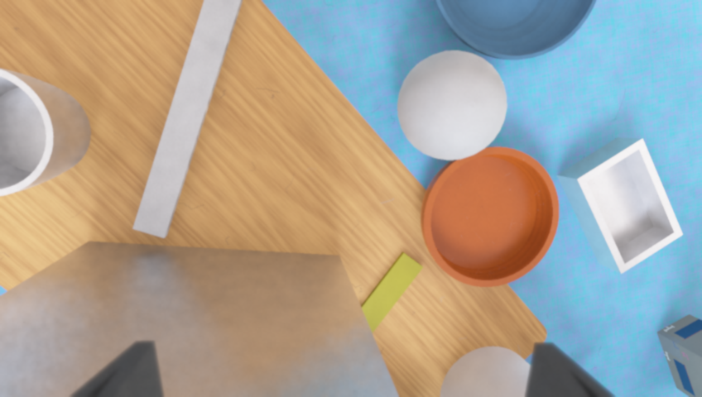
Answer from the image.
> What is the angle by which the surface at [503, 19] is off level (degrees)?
0
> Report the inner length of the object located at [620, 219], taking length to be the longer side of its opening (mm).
71
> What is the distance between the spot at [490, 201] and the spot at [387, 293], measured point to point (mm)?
100
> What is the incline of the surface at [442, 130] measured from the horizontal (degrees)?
37
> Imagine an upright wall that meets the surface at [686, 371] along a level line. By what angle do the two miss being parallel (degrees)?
0
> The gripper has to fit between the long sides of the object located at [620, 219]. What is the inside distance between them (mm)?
44
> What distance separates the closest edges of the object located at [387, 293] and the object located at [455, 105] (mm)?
75
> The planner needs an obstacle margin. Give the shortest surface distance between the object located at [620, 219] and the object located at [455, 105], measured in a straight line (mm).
75
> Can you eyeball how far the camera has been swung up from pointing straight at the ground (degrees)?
13
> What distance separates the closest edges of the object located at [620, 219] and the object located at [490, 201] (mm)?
16
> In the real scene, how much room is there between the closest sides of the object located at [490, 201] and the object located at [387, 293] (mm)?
11
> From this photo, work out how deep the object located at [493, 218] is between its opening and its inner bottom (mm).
17
